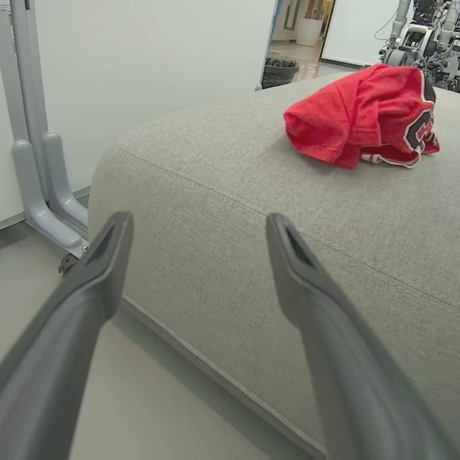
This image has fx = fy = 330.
Query: How wide must the gripper open to fit around the clothing at pixel (366, 119), in centimetres? Tell me briefly.
Result: Probably around 9.4 cm.
Query: Length of the clothing at pixel (366, 119) (longest side), in centimetres? Tell me briefly.
Result: Around 15.3 cm long.
Query: How far is the clothing at pixel (366, 119) from me, looking through this camera, in centimetres? Tell me briefly.
Result: 32.0 cm from the camera.
